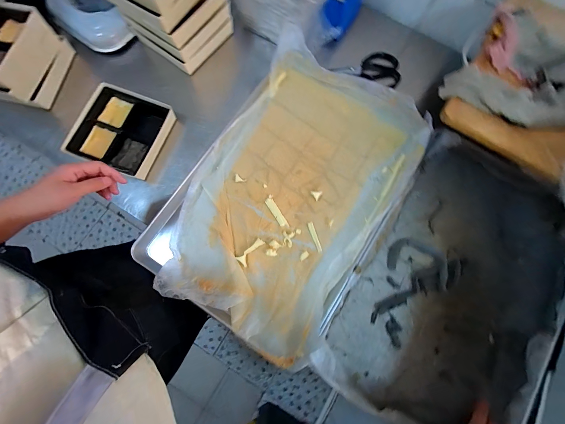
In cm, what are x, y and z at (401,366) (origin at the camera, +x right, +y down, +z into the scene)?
(23.5, 30.5, 47.6)

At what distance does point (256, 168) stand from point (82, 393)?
44.2 cm

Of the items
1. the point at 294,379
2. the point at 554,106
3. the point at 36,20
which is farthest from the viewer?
the point at 294,379

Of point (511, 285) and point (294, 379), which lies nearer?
point (511, 285)

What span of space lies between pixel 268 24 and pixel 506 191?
661 mm

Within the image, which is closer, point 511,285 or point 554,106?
point 554,106

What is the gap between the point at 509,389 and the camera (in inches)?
17.73

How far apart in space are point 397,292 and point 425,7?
0.682 metres

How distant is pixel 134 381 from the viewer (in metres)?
0.212

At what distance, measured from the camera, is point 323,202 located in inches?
21.04

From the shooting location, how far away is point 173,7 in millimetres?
456

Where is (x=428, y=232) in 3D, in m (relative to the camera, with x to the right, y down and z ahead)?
(0.322, 0.046, 0.531)

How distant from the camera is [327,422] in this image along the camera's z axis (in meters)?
1.093

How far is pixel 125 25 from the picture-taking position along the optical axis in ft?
1.917

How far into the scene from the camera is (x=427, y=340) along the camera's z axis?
1.591 feet

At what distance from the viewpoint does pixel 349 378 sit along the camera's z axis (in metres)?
0.459

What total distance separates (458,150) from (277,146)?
1.353ft

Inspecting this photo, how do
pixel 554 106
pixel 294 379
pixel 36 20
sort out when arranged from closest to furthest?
pixel 554 106 → pixel 36 20 → pixel 294 379

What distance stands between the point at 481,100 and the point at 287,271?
479 mm

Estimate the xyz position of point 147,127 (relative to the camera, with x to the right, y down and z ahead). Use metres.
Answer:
(-0.304, -0.189, 0.540)

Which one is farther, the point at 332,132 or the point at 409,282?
the point at 332,132

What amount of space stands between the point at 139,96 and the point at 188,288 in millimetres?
432

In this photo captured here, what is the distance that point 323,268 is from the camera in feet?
1.635
